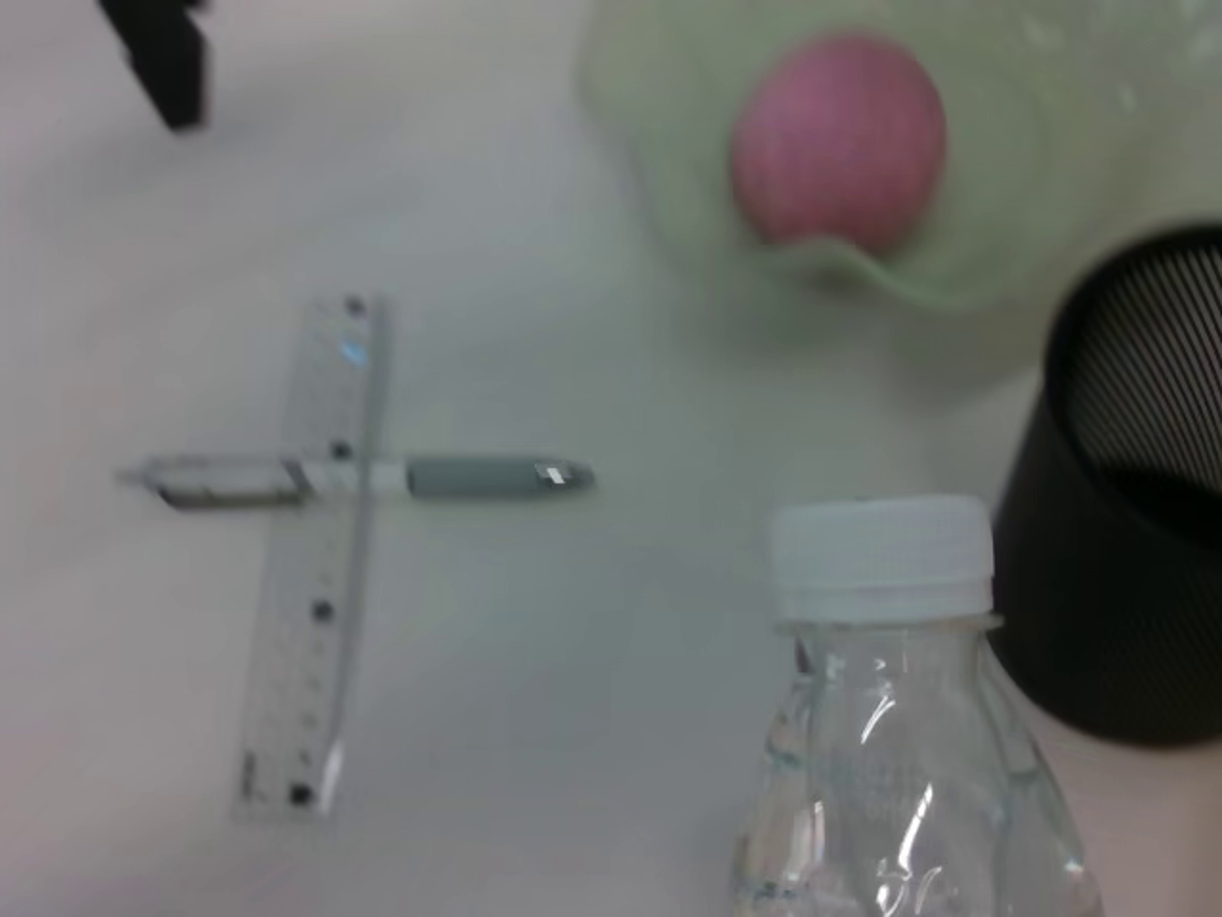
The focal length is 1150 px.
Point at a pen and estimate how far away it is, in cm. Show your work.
Position in the image: (193, 482)
Edges: (121, 483), (592, 483)
Apparent span = 592 - 121 = 471 px
Actual span ≈ 15.0 cm
Distance = focal length * actual span / apparent span = 1150 * 15.0 / 471 = 36.6 cm
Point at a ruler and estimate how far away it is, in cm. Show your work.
Position in the image: (308, 625)
Edges: (267, 554), (362, 566)
Apparent span = sqrt((362 - 267)^2 + (566 - 554)^2) = 96 px
Actual span ≈ 3.0 cm
Distance = focal length * actual span / apparent span = 1150 * 3.0 / 96 = 35.9 cm
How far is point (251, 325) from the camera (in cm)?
39.4
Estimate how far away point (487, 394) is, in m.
0.369
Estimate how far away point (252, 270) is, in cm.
40.6
